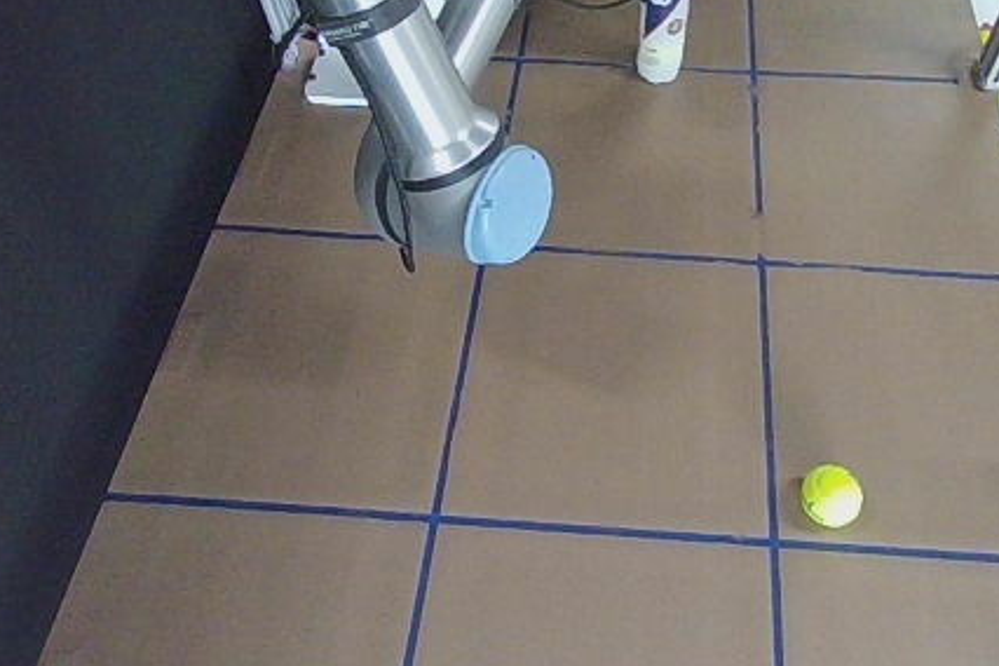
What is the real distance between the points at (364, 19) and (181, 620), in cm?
69.5
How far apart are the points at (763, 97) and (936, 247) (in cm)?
37.7
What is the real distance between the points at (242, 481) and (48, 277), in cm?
33.5
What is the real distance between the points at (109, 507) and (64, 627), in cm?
13.5
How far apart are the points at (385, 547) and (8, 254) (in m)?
0.53
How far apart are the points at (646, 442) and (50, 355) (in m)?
0.73
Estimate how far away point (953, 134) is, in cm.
138.1
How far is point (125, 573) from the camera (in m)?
0.98
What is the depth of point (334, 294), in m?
1.20
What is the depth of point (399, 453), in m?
1.07
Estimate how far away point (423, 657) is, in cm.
93.4
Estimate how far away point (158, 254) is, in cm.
130.0
